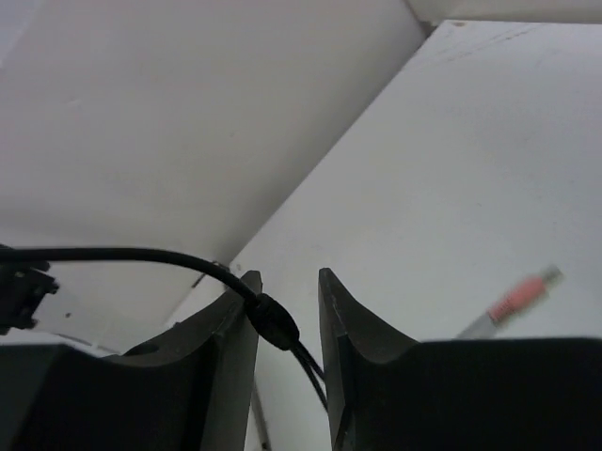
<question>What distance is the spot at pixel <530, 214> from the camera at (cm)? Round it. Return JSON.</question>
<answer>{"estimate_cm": 41}</answer>
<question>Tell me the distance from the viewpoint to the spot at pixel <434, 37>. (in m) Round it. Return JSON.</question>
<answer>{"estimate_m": 0.74}</answer>
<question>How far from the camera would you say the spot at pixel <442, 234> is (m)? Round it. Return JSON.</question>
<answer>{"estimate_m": 0.48}</answer>
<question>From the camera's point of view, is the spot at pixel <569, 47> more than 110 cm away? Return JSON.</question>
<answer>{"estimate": false}</answer>
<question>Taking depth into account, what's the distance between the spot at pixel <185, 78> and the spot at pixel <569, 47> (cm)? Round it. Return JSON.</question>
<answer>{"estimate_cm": 63}</answer>
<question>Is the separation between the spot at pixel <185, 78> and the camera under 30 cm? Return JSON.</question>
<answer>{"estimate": false}</answer>
